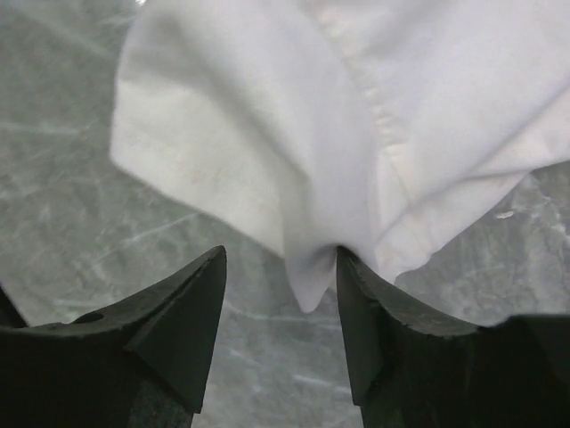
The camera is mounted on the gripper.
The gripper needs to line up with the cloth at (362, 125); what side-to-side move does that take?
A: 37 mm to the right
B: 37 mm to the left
A
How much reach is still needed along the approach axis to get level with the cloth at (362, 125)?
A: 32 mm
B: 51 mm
B
